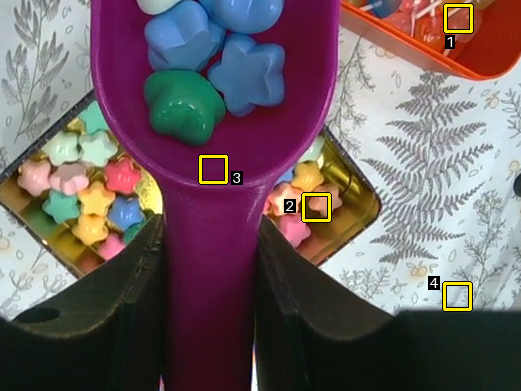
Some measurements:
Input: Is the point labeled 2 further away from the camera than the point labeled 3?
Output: Yes
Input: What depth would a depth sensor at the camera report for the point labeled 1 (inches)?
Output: About 12.7 inches
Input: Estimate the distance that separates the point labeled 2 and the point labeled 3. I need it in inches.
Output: About 9.3 inches
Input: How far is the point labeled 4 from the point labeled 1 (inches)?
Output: About 8.8 inches
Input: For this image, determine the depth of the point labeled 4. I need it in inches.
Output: About 16.5 inches
